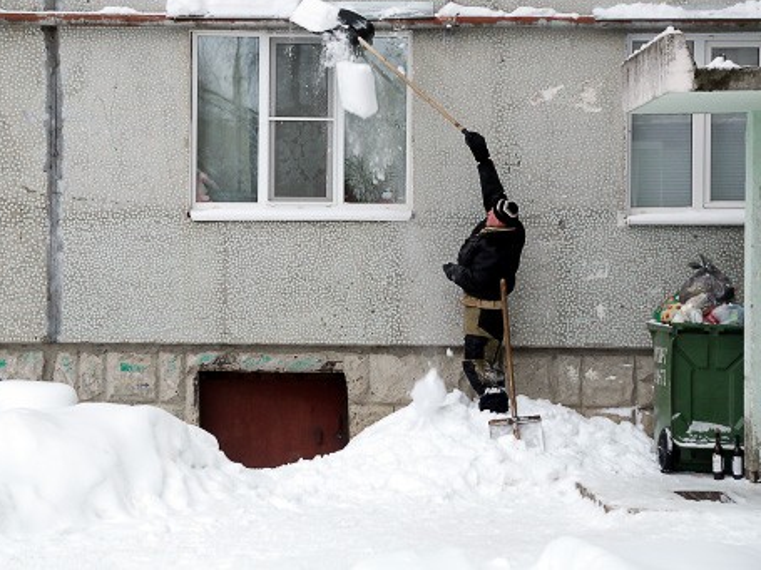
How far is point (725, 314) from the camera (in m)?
18.39
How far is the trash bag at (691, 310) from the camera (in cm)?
1845.3
